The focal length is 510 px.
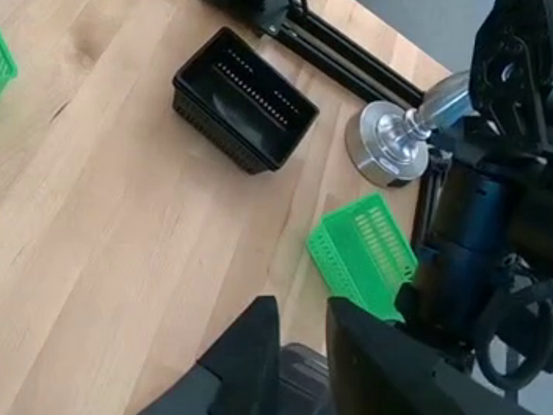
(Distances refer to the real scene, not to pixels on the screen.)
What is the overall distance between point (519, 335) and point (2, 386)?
1.343 ft

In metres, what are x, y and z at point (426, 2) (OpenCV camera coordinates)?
(0.797, -1.092, 2.772)

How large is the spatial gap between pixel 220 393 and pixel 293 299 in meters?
0.555

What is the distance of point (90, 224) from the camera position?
20.15 inches

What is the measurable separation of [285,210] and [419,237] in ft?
0.722

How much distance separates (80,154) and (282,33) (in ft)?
1.183

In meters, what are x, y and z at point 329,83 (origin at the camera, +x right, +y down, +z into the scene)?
(0.081, -0.191, 0.795)

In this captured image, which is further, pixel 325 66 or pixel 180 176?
pixel 325 66

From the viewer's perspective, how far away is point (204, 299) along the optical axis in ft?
1.789

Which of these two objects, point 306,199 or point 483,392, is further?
point 306,199

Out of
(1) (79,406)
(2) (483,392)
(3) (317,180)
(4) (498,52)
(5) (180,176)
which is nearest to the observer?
(2) (483,392)

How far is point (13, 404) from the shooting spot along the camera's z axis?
1.357ft

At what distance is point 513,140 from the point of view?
30.5 centimetres

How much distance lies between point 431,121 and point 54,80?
1.536ft

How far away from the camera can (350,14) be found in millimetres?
866

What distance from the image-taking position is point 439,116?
0.670m

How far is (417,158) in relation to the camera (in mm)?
755

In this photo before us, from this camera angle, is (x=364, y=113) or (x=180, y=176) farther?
(x=364, y=113)

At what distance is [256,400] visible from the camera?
2.38 inches

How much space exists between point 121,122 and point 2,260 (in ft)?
0.681

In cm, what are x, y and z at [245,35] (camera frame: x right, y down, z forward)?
(-4.6, -24.6, 73.1)

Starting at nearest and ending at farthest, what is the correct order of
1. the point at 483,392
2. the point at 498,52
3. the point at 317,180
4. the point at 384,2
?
the point at 483,392, the point at 498,52, the point at 317,180, the point at 384,2

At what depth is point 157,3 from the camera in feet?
2.224
